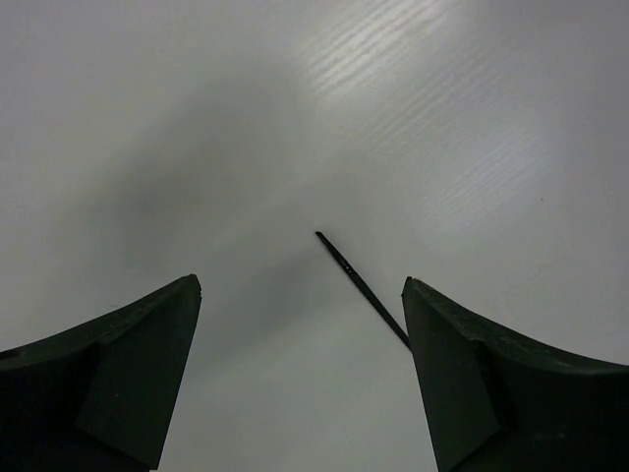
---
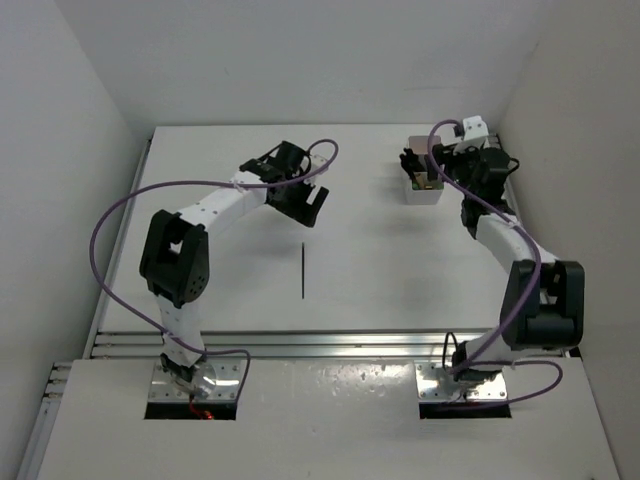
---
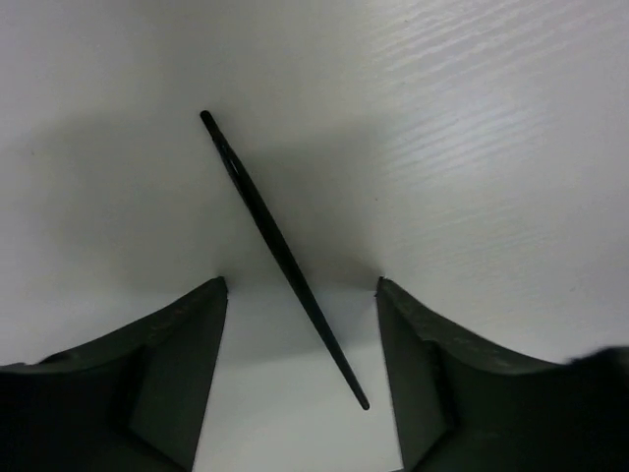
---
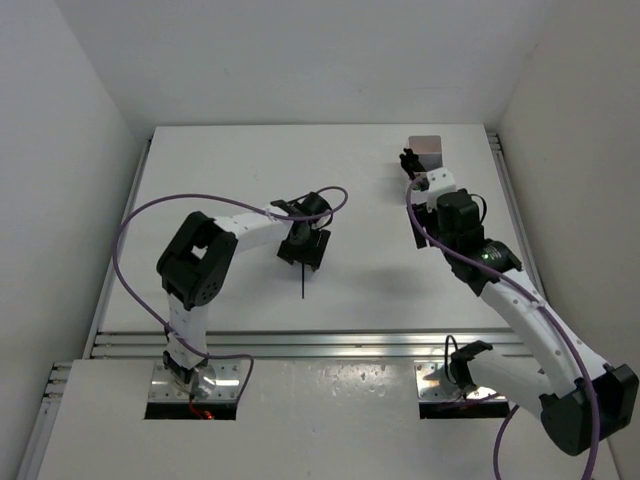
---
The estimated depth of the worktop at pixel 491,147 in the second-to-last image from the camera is 4.8 in.
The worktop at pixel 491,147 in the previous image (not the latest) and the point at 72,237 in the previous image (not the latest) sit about 5.7 in from each other.
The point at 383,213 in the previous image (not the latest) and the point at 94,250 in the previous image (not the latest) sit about 4.1 in from each other.
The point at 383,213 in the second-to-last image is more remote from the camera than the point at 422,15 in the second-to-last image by 1.3 in.
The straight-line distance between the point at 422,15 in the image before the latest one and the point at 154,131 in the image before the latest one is 3.2 in.
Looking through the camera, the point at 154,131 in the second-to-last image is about 4.5 in away.
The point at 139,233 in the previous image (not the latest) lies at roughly 5.3 in from the camera.
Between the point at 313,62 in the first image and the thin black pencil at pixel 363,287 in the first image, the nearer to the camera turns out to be the point at 313,62 in the first image.
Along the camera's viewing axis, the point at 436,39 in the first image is 8.4 in out.
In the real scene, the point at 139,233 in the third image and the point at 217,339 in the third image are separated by 1.8 in, point to point.
